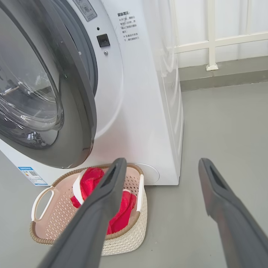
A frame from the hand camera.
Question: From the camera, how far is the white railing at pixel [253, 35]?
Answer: ~109.4 centimetres

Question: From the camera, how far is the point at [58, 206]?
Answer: ~58.1 centimetres

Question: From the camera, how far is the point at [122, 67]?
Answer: ~41.7 centimetres

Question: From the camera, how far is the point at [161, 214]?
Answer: ~55.7 centimetres

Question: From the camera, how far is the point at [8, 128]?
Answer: ~54.6 centimetres

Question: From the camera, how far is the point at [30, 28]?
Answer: ~26.2 centimetres

